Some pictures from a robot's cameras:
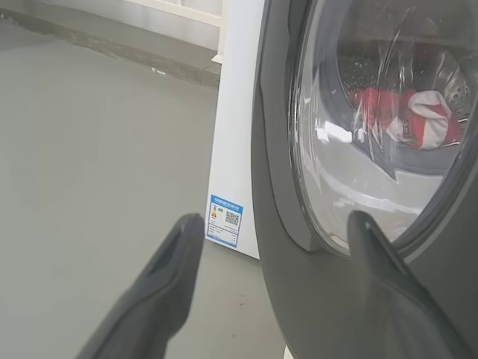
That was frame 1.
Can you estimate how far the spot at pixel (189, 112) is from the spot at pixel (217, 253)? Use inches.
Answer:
26 inches.
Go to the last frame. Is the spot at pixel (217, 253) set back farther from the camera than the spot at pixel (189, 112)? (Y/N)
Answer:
N.
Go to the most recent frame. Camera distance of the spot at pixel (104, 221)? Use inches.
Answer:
31 inches.
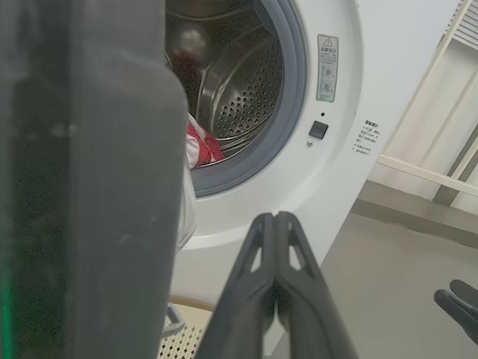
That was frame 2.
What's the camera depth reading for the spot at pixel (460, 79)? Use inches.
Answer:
56 inches.
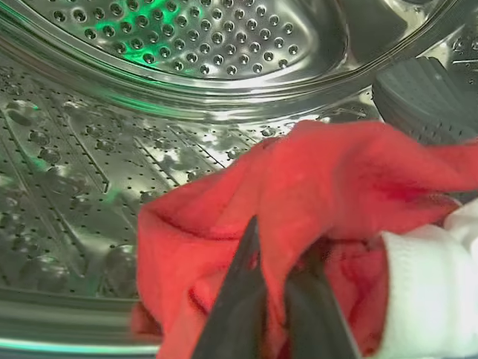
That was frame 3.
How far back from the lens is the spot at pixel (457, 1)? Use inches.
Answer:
11 inches.
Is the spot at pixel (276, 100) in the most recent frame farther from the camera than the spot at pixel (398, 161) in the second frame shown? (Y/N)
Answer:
N.
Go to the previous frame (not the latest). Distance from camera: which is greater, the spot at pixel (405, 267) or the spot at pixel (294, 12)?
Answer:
The spot at pixel (405, 267).
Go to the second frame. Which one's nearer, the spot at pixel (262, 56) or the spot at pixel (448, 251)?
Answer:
The spot at pixel (262, 56).
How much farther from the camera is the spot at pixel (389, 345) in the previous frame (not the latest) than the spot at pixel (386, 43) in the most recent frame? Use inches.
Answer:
20 inches.
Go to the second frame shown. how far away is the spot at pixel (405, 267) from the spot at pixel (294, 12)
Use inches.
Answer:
41 inches.
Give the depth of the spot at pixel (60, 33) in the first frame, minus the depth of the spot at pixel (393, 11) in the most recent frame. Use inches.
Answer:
51 inches.
